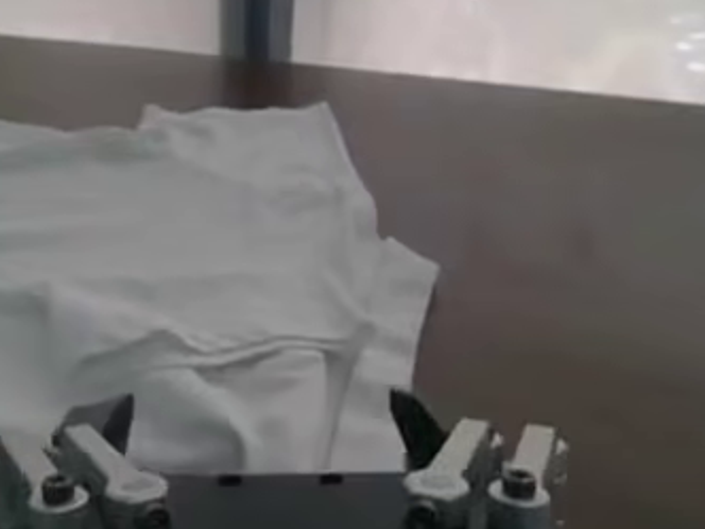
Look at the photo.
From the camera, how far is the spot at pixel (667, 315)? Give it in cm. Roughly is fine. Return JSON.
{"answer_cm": 47}
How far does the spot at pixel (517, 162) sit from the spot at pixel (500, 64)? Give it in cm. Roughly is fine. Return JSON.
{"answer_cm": 29}
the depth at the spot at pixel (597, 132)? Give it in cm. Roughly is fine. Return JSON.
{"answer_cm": 75}
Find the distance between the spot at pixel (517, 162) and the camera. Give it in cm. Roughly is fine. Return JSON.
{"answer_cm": 67}
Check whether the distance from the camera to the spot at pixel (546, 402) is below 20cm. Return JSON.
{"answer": false}
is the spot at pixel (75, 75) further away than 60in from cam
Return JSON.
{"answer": false}
